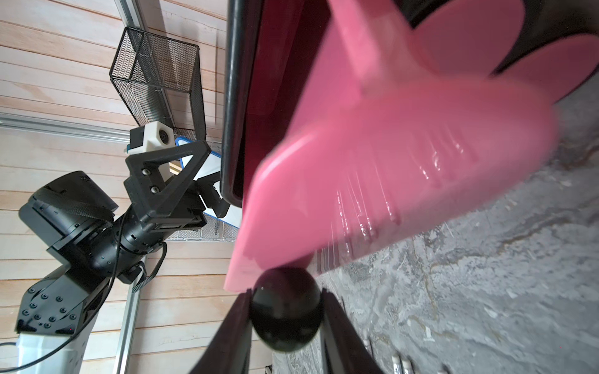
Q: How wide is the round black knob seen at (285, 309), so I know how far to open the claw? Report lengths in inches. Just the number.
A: 1.1
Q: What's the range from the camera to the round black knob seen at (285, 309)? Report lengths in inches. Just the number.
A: 3.0
